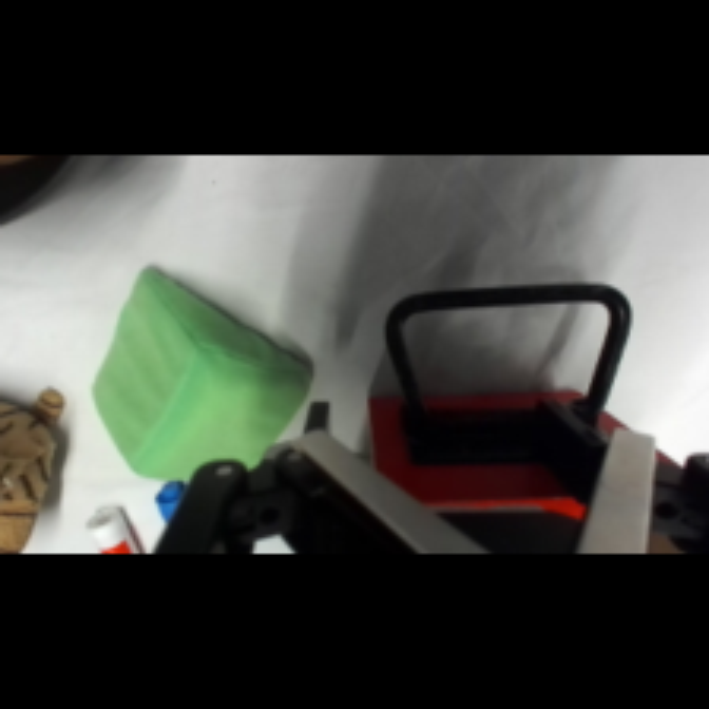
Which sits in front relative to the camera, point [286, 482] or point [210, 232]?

point [286, 482]

